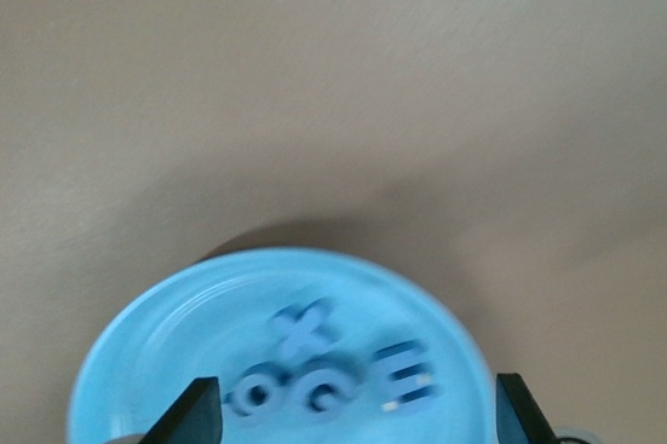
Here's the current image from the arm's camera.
What distance along the pointing axis separates the jaws from the blue plate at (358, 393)? Answer in a sentence. Depth-wise, along the approach, the blue plate lies in front of the fingers by 6.8 centimetres.
Which way and how far, horizontally and vertically, to line the fingers up with the blue plate? Answer in a sentence. Depth aside, aligning with the blue plate needs a move of 0.4 centimetres to the left and 3.9 centimetres down.
